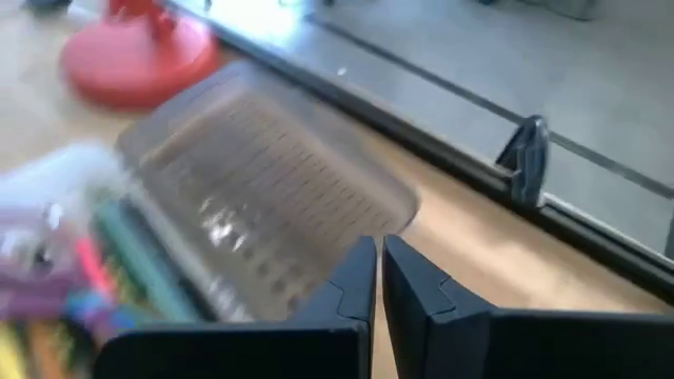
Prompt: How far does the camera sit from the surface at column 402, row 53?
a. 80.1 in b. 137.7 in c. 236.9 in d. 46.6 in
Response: a

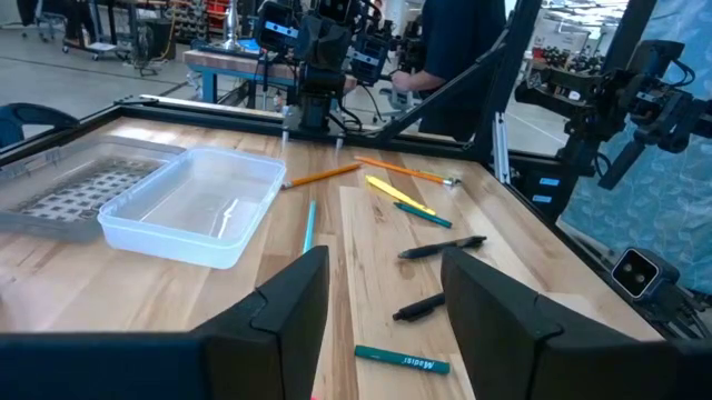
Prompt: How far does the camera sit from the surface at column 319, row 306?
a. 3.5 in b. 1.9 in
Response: a

